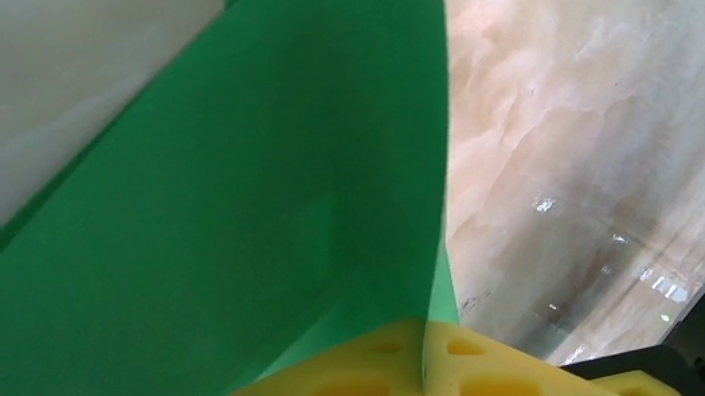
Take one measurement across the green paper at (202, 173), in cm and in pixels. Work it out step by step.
Real size ≈ 5.0 cm
Edge pixels: (62, 173), (443, 173)
Size in pixels = 443 − 62 = 381 px
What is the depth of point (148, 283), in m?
0.071
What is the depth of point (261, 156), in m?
0.075
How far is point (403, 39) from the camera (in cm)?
7.4
